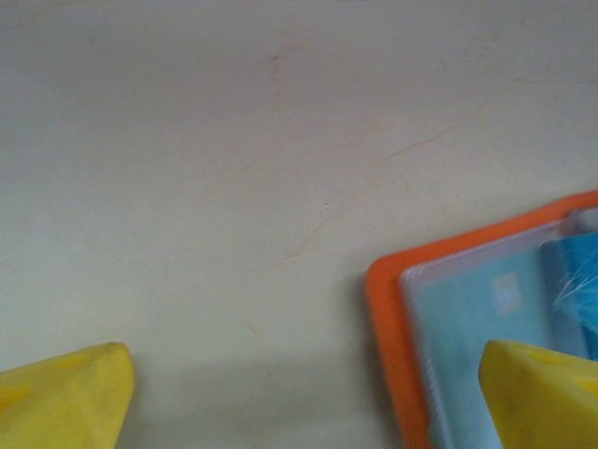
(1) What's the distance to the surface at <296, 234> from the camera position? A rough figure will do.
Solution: 11 centimeters
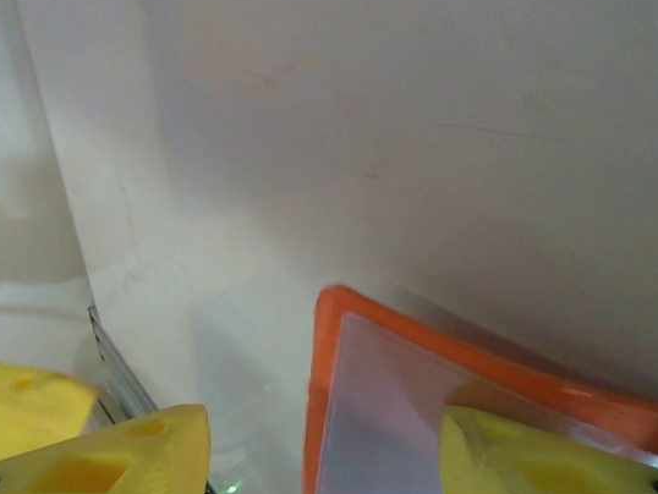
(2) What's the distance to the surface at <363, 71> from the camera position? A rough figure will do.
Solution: 12 centimeters
